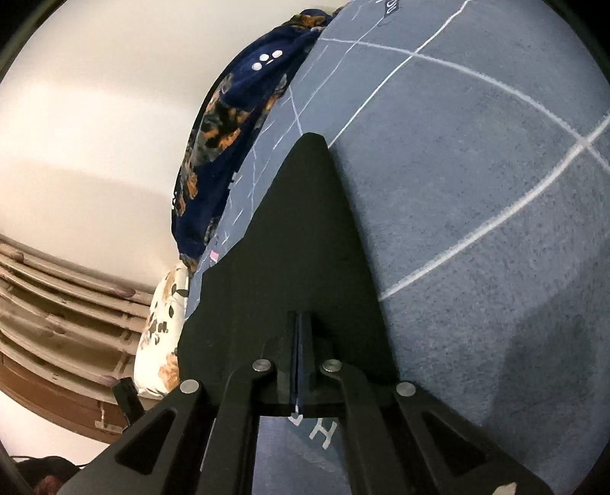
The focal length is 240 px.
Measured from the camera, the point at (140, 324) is 105.6 centimeters away.
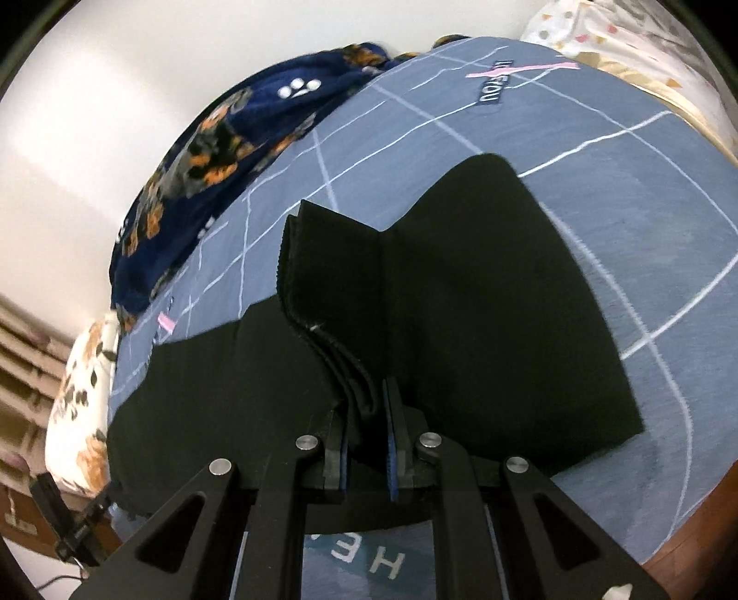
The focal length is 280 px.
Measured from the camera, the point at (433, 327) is 13.9 centimeters away.
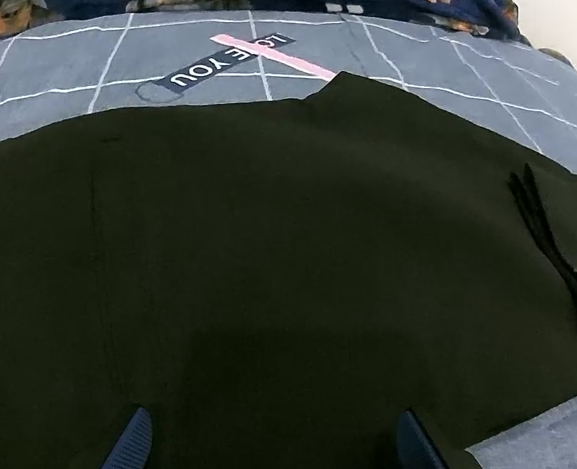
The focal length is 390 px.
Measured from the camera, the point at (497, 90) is 37.5 centimeters away.
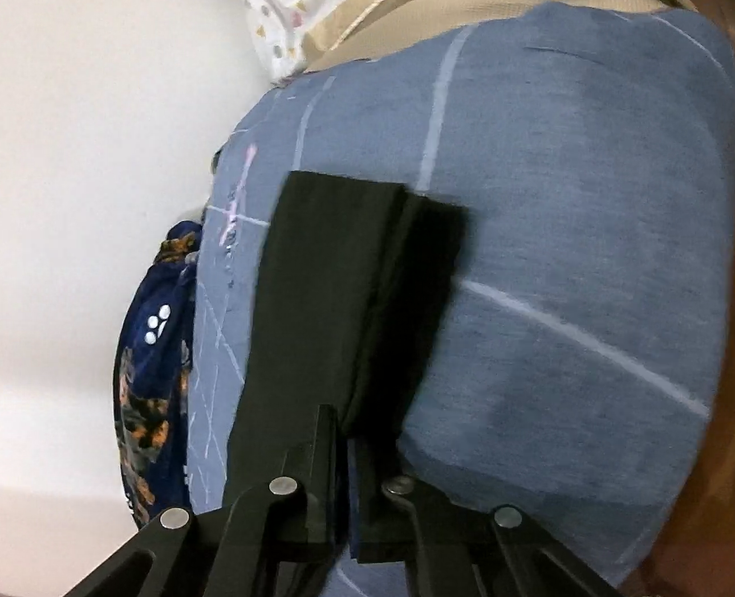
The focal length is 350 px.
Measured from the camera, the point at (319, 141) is 19.2 centimeters away.
